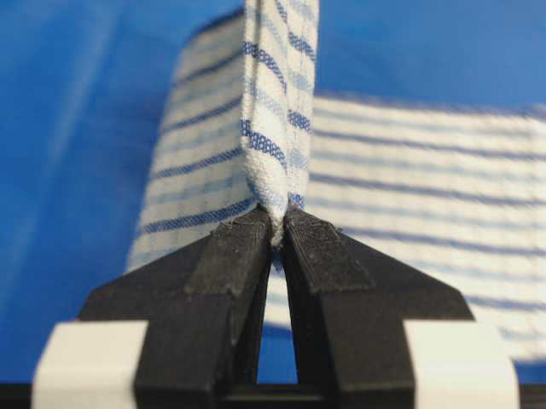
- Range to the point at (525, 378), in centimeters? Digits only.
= 23.3
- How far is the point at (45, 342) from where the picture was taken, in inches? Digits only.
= 10.1
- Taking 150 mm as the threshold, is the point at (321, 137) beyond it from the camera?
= Yep
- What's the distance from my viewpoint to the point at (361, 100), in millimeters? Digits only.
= 293
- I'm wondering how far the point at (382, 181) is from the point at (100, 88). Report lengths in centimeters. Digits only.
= 17.1
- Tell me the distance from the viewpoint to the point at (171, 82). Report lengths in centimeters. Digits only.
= 31.6
